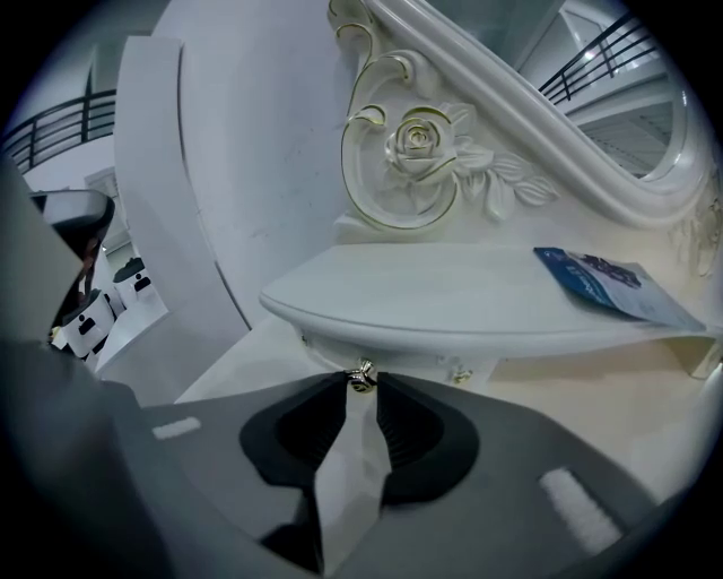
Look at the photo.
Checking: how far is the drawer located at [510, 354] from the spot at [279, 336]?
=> 24.5 cm.
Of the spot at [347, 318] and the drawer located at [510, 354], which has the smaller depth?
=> The drawer located at [510, 354].
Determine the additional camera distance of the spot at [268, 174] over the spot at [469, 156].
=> 15.3 cm.
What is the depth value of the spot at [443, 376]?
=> 11.1 cm.
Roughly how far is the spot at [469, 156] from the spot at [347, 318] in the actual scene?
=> 16.7 cm.
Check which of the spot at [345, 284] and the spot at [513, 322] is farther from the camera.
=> The spot at [345, 284].
